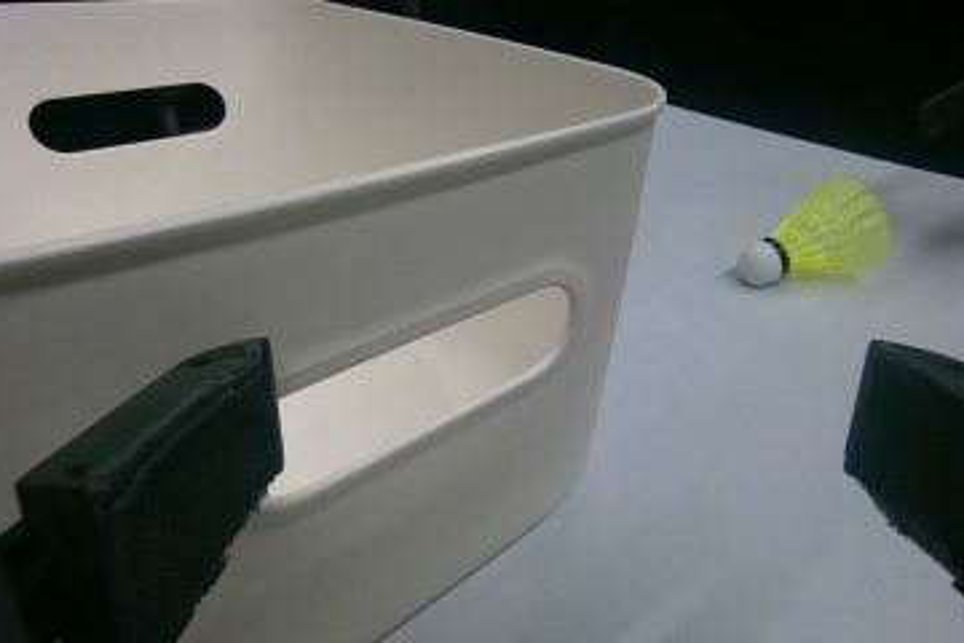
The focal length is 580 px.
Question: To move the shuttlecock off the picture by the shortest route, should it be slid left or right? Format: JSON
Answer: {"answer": "right"}

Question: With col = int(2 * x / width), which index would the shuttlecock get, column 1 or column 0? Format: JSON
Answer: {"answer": "column 1"}

